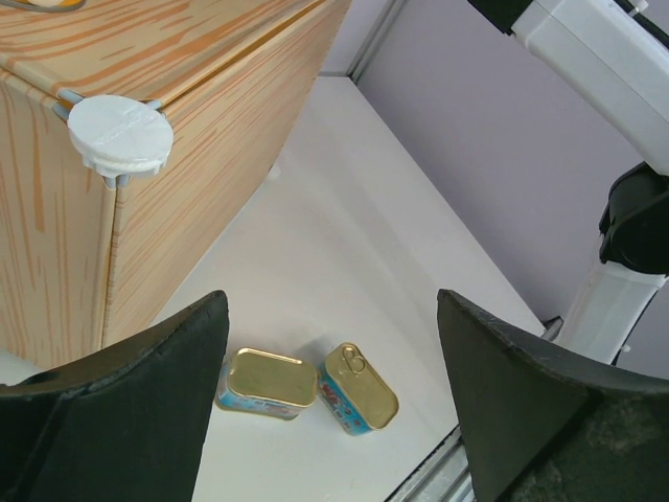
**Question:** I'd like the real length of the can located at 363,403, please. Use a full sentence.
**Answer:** From one end to the other, the can located at 363,403 is roughly 10 centimetres.

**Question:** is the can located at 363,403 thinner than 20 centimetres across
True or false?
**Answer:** true

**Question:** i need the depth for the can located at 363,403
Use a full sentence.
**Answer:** Looking through the camera, the can located at 363,403 is about 45 centimetres away.

